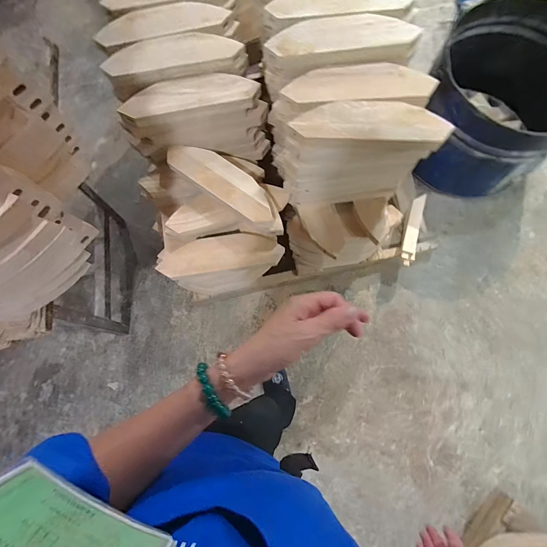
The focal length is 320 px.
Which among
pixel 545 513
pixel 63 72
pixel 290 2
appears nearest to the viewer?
pixel 290 2

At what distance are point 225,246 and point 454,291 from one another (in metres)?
0.953

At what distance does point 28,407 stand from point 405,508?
52.72 inches

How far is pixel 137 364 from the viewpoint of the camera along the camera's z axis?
1.180 m

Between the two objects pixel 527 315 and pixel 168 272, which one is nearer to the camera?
pixel 168 272

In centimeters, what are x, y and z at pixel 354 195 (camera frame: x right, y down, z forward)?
(22.6, -21.7, 88.7)

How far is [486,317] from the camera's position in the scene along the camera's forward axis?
4.002 feet

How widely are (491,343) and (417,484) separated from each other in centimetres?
56.8

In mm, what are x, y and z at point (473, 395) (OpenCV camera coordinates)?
(714, 433, 1130)

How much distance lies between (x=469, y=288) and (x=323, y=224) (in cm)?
76.0

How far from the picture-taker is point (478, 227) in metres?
1.304

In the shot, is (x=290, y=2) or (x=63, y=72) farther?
(x=63, y=72)

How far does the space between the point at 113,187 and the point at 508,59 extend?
1.810 m

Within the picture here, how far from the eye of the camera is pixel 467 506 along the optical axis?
40.86 inches

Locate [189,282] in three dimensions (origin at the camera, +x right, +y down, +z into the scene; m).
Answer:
(-0.293, 0.033, 1.112)

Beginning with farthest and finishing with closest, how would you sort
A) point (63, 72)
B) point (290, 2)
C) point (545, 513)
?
point (63, 72) → point (545, 513) → point (290, 2)

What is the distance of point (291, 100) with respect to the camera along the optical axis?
67.3cm

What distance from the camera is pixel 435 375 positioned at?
45.48 inches

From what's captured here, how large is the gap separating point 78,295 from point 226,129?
2.853 feet

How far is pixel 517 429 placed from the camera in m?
1.092

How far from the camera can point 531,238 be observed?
4.265 feet

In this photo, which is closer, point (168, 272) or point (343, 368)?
point (168, 272)

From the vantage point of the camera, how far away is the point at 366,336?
1.170 metres
